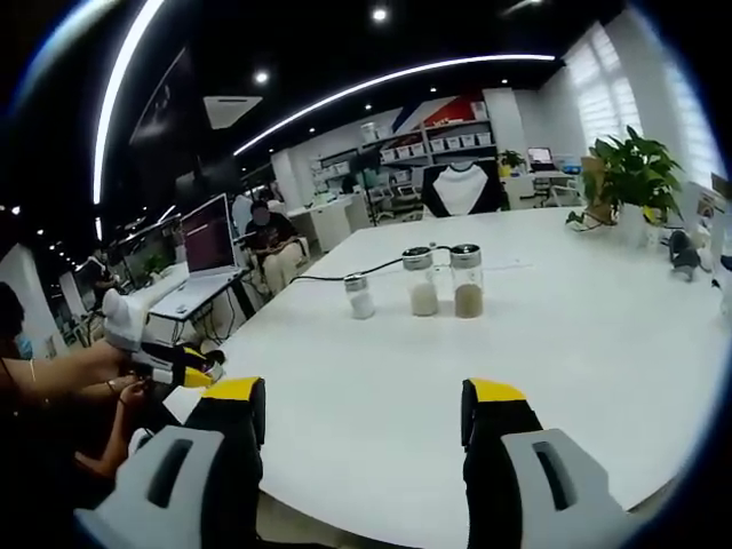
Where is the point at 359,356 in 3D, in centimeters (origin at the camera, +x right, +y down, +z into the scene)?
(-0.6, 14.2, 39.1)

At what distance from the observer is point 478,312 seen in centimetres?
39.8

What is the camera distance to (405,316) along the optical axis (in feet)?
1.533

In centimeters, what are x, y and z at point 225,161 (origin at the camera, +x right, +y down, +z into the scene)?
(-118.9, -96.0, 166.9)

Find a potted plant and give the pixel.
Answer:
(635,172)

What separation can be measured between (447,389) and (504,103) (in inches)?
219.28

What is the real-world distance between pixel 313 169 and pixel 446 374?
19.739 feet

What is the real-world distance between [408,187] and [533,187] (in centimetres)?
246.7

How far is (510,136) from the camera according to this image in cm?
362.0

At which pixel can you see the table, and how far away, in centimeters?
[549, 389], 21.0 centimeters

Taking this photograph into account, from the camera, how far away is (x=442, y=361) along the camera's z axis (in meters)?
0.328

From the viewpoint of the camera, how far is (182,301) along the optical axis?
0.570 m

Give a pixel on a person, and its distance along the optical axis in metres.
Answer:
(269, 236), 2.304 metres

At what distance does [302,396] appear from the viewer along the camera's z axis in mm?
331

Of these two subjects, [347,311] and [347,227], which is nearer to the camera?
[347,311]

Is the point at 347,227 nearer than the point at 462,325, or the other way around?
the point at 462,325

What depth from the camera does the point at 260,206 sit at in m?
2.212

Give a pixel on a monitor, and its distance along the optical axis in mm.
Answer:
(213, 246), 680 mm

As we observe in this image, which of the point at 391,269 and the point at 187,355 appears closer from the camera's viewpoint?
the point at 187,355

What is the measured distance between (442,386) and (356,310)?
0.824ft

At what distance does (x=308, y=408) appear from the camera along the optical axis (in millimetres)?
305
